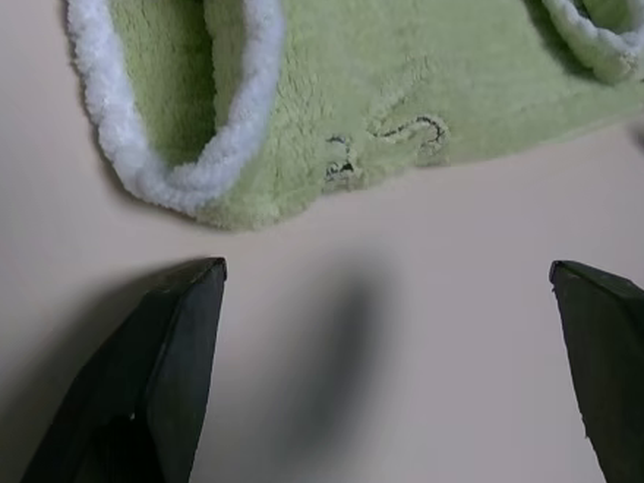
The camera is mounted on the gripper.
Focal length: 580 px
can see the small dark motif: True
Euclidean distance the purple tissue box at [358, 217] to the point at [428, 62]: Not in view
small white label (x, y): Not in the image
